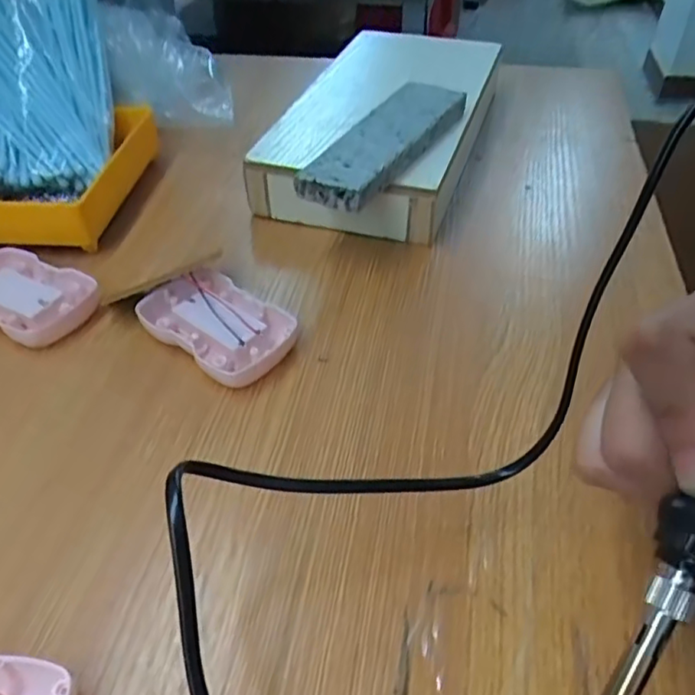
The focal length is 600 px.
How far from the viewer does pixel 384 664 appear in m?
0.216

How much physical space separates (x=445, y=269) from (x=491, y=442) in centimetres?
14.2

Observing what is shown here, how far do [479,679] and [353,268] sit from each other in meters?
0.244

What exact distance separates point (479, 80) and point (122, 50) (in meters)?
0.327

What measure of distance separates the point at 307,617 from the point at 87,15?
51.6cm

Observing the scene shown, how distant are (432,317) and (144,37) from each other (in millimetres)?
382

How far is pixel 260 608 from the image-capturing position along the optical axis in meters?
0.231

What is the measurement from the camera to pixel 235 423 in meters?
0.303

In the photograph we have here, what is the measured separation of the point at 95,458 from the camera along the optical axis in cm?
28.6

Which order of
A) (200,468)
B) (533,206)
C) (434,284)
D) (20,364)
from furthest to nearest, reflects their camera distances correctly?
(533,206) > (434,284) > (20,364) > (200,468)

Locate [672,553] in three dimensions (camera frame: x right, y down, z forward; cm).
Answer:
(8.6, 5.4, 16.0)

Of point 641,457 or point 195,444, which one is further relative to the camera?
point 195,444

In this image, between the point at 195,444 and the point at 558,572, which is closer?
the point at 558,572

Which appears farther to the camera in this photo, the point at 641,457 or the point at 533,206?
the point at 533,206

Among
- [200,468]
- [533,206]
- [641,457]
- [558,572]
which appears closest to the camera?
[641,457]

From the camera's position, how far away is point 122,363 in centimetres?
33.1

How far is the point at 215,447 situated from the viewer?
0.955 feet

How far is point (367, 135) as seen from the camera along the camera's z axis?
0.390 m

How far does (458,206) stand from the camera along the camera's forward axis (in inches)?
18.06

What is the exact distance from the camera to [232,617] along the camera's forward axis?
23.0 centimetres

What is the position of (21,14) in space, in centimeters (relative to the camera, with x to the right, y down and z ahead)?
(-24.2, -24.7, 45.0)

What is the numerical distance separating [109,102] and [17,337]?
0.223m

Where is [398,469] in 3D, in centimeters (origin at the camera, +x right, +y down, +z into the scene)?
(2.4, 5.8, 28.8)
